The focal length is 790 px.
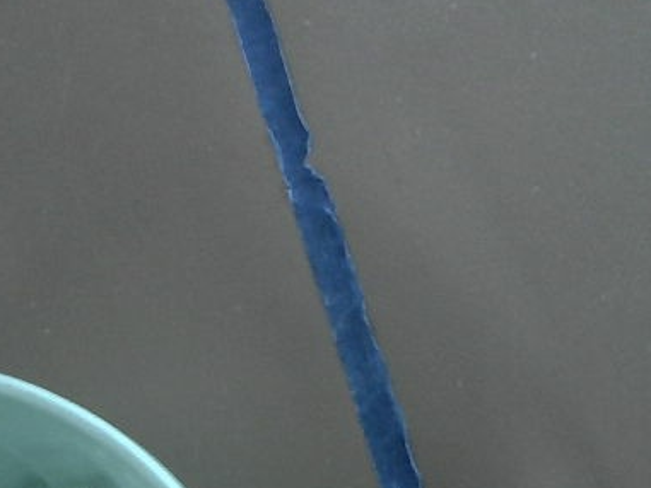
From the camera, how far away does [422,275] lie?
19.1cm

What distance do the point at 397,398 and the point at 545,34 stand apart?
3.73 inches

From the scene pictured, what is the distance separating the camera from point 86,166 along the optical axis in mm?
196

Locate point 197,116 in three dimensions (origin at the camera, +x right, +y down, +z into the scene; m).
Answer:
(-0.032, -0.032, 0.198)

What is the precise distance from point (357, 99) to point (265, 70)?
0.079 ft

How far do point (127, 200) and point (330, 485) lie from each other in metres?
0.085

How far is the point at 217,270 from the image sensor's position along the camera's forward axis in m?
0.192

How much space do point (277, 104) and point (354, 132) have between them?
20 millimetres

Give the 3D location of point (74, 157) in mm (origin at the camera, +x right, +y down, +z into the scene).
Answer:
(-63, -22, 196)

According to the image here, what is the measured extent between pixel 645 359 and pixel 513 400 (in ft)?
0.103

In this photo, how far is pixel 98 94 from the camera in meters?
0.199

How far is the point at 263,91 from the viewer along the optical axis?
19.9 cm

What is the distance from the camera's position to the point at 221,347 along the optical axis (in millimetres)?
189

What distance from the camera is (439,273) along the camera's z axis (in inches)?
7.52

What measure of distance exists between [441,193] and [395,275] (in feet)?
0.074

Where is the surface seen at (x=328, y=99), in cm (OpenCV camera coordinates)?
(0.1, -3.5, 19.8)

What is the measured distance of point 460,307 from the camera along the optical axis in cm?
19.0

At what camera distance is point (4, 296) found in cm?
19.1
